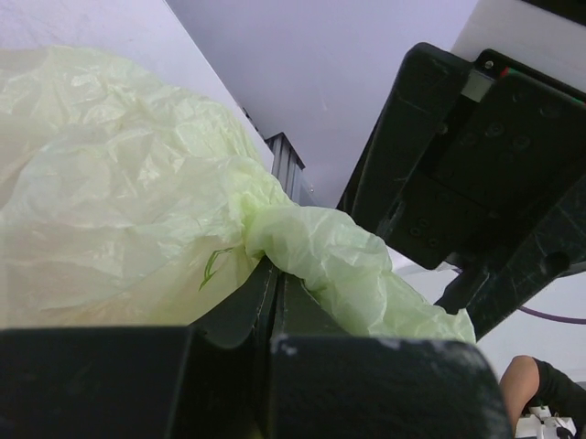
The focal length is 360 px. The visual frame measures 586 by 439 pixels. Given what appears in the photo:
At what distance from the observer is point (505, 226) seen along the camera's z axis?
135mm

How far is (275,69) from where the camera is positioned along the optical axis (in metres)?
0.593

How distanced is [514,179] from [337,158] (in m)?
0.605

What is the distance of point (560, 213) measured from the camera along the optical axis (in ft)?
0.387

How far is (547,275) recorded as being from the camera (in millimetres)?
124

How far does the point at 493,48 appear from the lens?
0.125m

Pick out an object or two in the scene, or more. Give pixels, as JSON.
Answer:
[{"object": "plastic bag", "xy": [110, 201]}]

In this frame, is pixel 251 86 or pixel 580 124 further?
pixel 251 86

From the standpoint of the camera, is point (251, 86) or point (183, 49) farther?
point (251, 86)

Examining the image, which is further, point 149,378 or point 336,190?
point 336,190

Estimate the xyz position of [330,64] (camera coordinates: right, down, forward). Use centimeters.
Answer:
(6.3, -25.8, 58.1)

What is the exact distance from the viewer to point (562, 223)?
0.119 metres

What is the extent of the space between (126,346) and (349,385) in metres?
0.020

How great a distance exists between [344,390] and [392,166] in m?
0.116

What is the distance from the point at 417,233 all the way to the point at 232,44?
1.681 feet

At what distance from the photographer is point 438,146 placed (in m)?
0.139

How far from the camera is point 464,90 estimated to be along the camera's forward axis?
123 mm

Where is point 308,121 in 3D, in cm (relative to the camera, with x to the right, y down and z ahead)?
(3.1, -18.9, 66.3)
